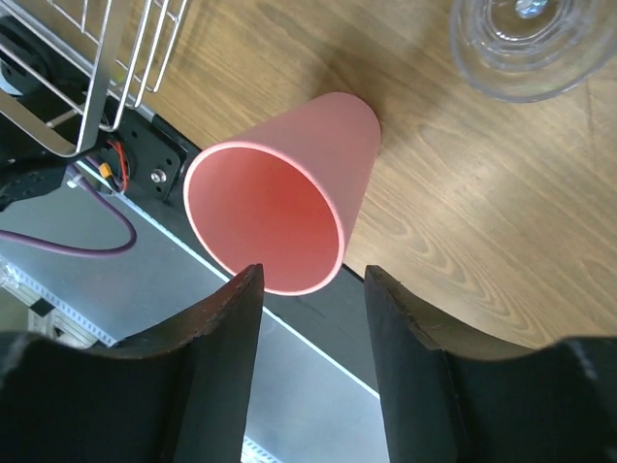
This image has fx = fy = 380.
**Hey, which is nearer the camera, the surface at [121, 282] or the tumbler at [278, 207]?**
I'd say the tumbler at [278, 207].

